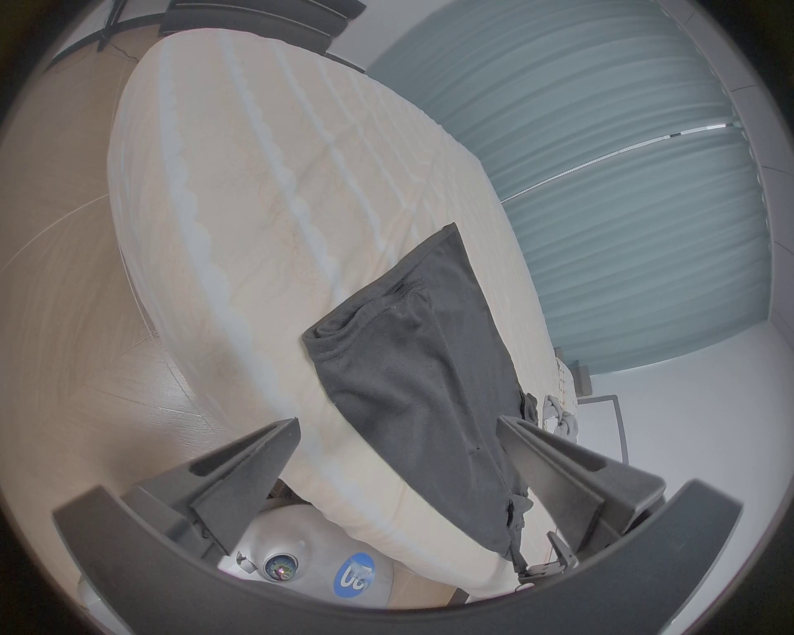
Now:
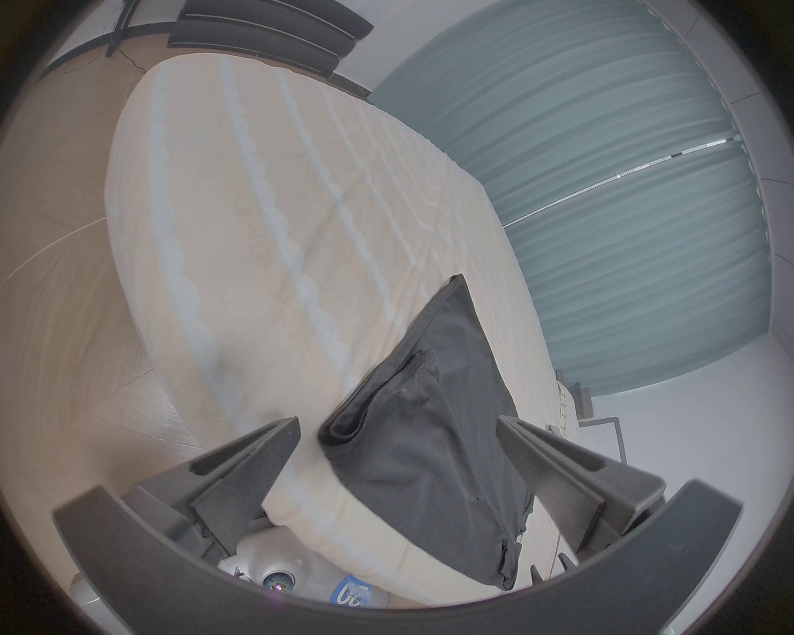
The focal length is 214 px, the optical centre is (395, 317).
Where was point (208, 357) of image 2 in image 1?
[201, 251]
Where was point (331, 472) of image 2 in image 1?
[317, 379]
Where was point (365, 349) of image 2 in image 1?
[355, 268]
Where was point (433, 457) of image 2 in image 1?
[428, 387]
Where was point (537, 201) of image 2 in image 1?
[534, 177]
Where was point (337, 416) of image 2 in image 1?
[325, 320]
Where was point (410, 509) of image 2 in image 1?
[405, 444]
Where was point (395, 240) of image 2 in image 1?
[386, 184]
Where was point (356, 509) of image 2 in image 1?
[345, 434]
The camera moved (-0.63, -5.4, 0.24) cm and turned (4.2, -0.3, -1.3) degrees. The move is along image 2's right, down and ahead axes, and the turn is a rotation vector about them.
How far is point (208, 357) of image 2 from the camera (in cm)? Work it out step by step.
Match in image 1: (201, 251)
Lens distortion: too large to triangulate
Estimated depth ~ 9.1 cm
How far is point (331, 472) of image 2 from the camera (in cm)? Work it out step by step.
Match in image 1: (317, 379)
Lens distortion: too large to triangulate
Estimated depth ~ 12.1 cm
